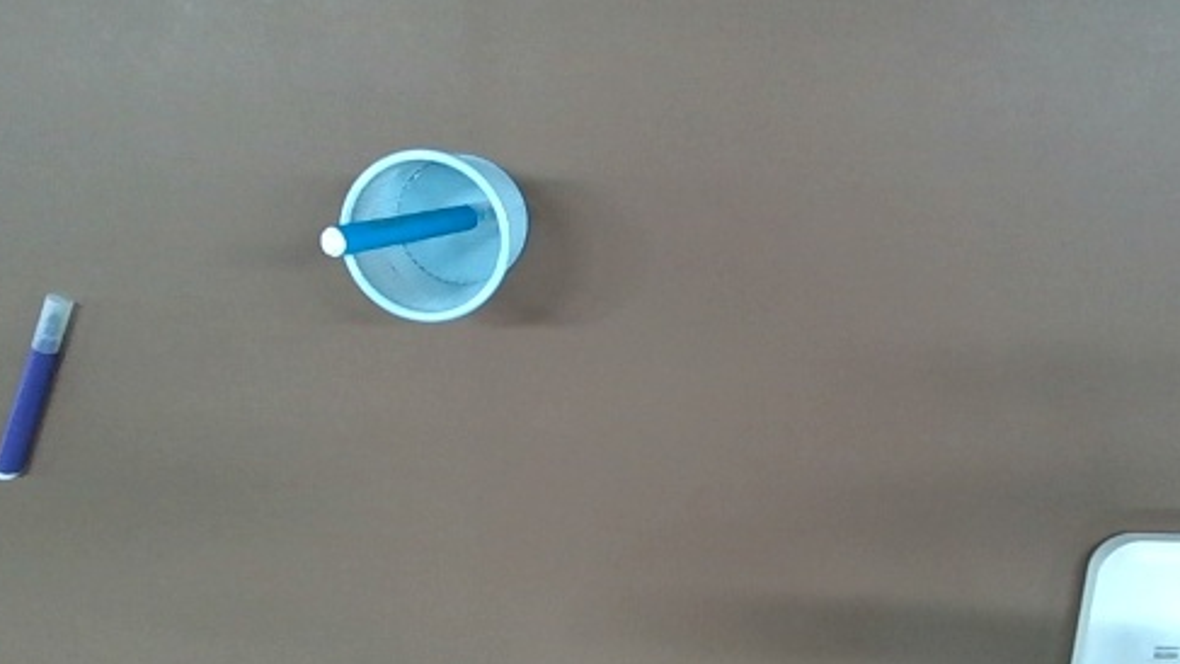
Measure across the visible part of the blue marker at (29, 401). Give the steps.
Actual size ≈ 13.0 cm
Opposite edges: (5, 479), (63, 296)
Apparent size = √((63 - 5)² + (479 - 296)²) = 192 px
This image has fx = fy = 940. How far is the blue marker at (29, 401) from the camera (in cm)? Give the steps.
Distance = focal length × actual size / apparent size = 940 × 13.0 / 192 = 63.6 cm
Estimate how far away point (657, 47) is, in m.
0.56
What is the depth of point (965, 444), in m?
0.64
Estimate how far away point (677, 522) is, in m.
0.65
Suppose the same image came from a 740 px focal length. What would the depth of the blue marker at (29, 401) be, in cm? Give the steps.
Distance = focal length × actual size / apparent size = 740 × 13.0 / 192 = 50.1 cm
